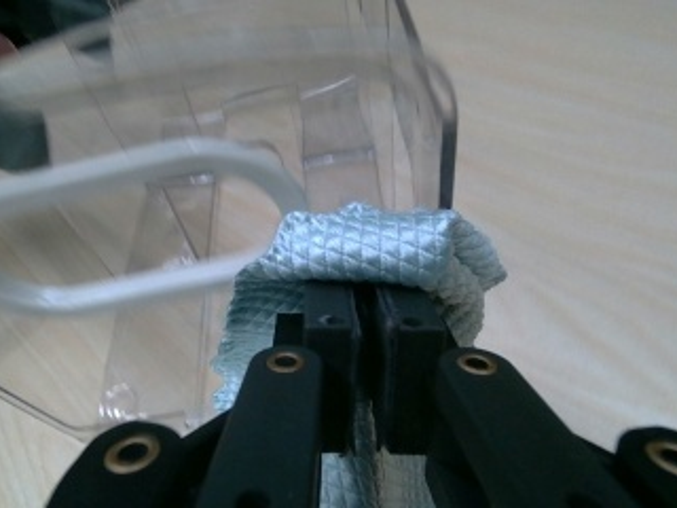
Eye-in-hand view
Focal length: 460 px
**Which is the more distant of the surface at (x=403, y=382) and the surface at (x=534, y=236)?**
surface at (x=534, y=236)

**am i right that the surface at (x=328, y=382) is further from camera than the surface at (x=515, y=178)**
Nope

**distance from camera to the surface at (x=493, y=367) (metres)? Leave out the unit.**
0.070

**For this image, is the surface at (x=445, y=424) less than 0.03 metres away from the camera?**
Nope

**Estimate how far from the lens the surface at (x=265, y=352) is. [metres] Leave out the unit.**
0.072

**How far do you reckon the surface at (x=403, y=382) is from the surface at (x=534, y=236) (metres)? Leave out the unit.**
0.179

